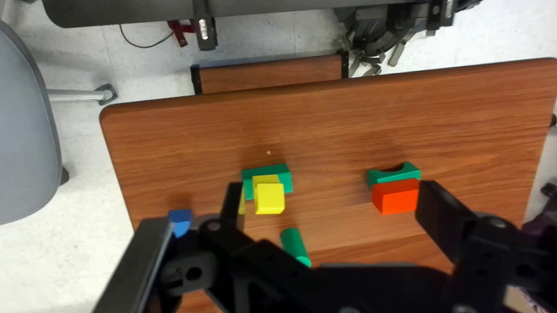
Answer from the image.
Can you tell how far the orange block near (395, 196) is from the camera?

Looks like 398 millimeters.

Can you tell how far the spot at pixel (25, 58) is from the camera?

I'd say 604 millimeters.

What's the camera depth reading for the spot at pixel (312, 276)?

Around 83 millimeters.

Camera-to-spot at pixel (105, 171) range?

That's 1148 millimeters.

For this image, determine the depth of the spot at pixel (67, 146).

Depth: 1095 millimeters.

What's the distance from my viewpoint to the spot at pixel (285, 233)?

Its depth is about 466 millimeters.

Under 1000 millimeters from the camera, the spot at pixel (311, 240)? (yes/no)

Yes

